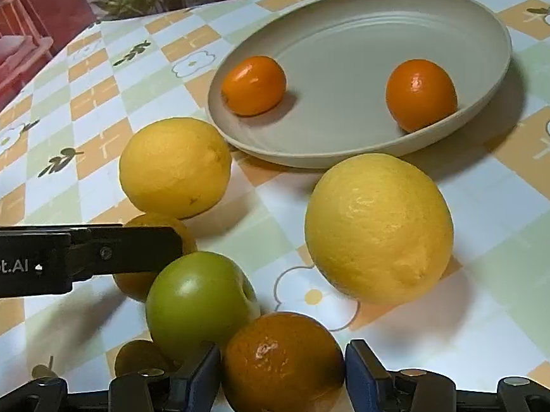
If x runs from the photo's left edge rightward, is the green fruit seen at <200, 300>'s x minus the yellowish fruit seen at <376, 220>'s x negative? Yes.
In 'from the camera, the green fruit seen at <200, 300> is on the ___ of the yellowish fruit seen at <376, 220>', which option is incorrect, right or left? Right.
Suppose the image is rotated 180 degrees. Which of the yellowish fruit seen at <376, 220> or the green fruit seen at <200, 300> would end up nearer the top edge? The green fruit.
